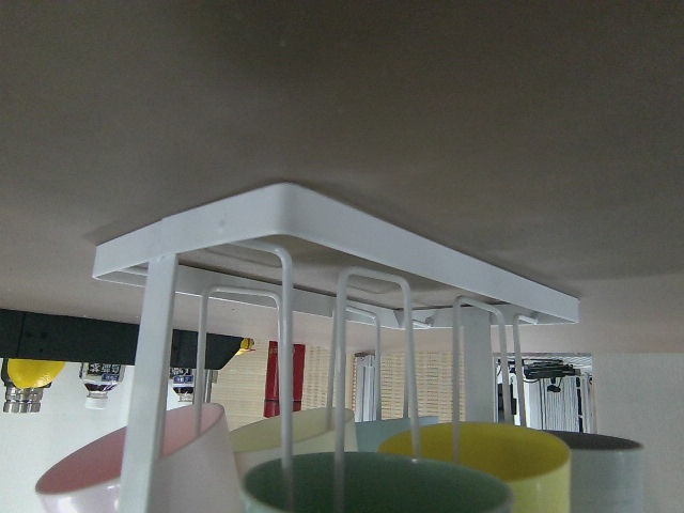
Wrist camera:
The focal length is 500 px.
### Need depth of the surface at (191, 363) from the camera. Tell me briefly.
The estimated depth of the surface at (191, 363) from the camera is 64.7 cm.

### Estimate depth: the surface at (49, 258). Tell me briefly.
From the lens, the surface at (49, 258) is about 24.6 cm away.

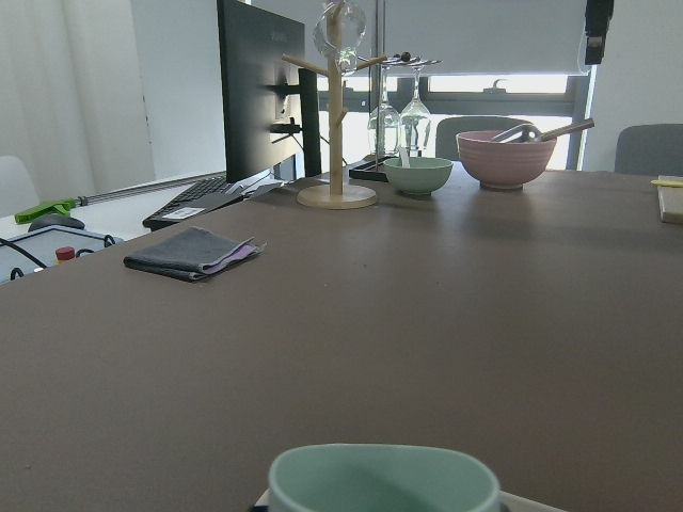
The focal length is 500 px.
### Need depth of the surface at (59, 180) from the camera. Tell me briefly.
The estimated depth of the surface at (59, 180) from the camera is 221.2 cm.

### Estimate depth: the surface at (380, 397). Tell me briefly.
From the lens, the surface at (380, 397) is about 36.1 cm away.

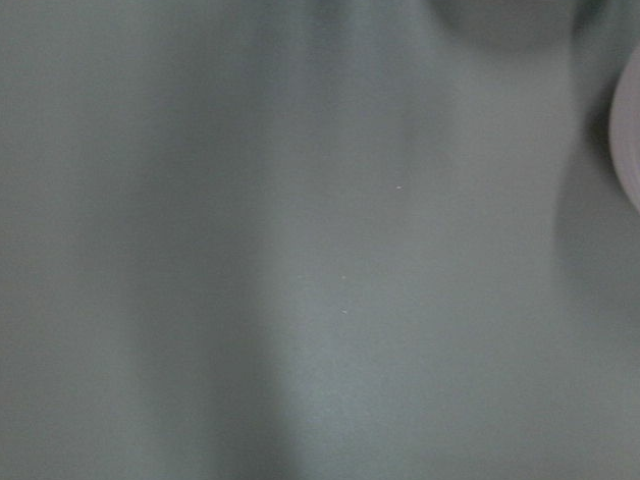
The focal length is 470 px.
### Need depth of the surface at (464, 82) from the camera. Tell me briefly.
The estimated depth of the surface at (464, 82) from the camera is 33.0 cm.

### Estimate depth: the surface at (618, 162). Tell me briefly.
From the lens, the surface at (618, 162) is about 28.5 cm away.

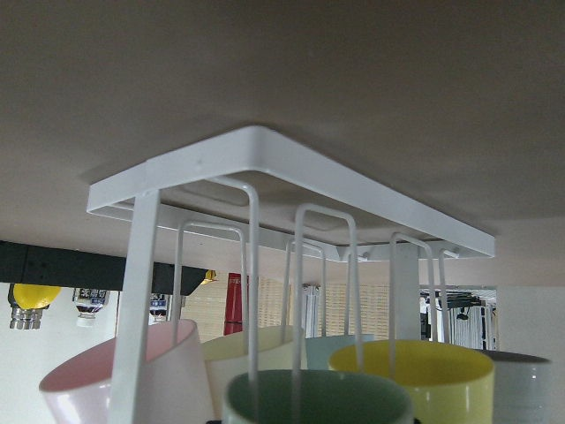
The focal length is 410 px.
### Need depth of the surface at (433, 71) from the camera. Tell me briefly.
The estimated depth of the surface at (433, 71) from the camera is 9.5 cm.

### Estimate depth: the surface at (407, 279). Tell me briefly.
From the lens, the surface at (407, 279) is about 32.2 cm away.

